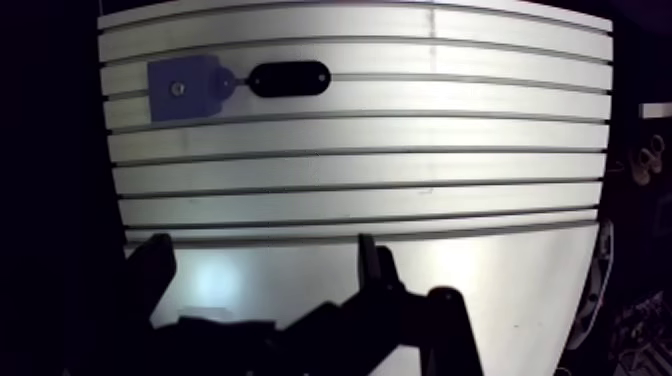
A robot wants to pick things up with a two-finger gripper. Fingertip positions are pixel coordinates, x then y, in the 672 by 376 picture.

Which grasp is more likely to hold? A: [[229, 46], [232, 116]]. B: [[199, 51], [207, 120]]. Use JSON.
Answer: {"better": "B", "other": "misses"}

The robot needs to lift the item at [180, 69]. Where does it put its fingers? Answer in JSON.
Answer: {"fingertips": [[191, 50], [195, 121]]}

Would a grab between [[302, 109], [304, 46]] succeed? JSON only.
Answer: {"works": true}

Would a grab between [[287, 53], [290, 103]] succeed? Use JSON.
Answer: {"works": true}

